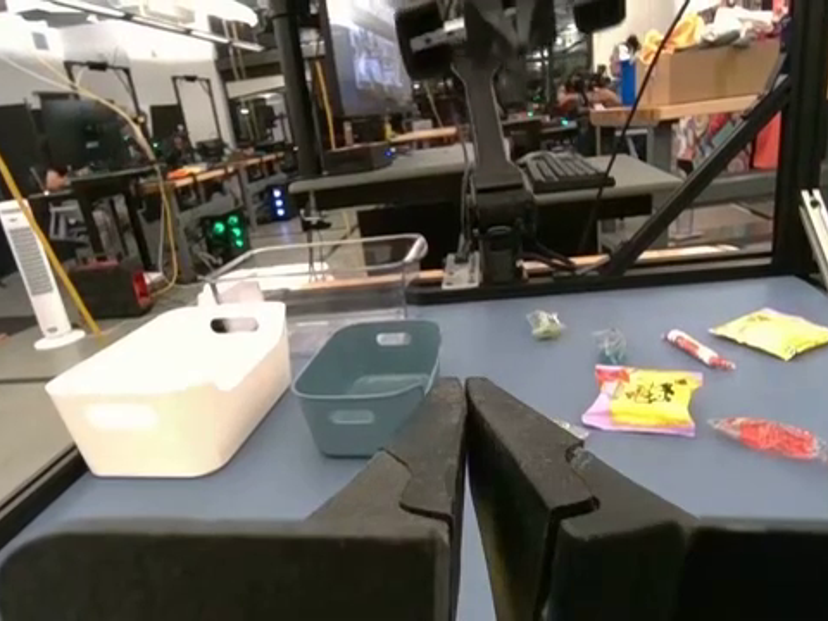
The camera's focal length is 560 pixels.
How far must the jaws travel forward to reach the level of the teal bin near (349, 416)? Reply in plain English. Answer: The remaining forward travel before the fingers are even with the teal bin is 26.4cm.
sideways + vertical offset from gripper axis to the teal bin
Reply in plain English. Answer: The gripper is lined up with the teal bin once it moves 5.8cm to the left and 15.3cm down.
